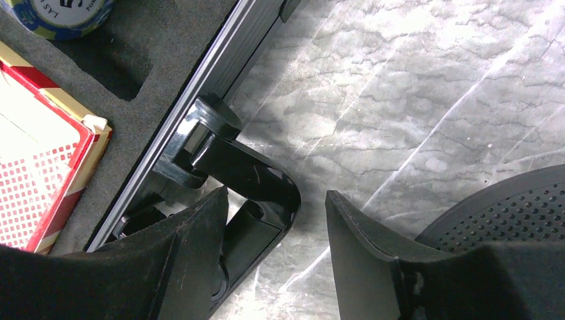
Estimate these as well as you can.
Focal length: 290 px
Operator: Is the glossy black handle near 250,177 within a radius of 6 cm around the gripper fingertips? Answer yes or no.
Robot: Yes
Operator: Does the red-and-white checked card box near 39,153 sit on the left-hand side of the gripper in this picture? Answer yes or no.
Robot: Yes
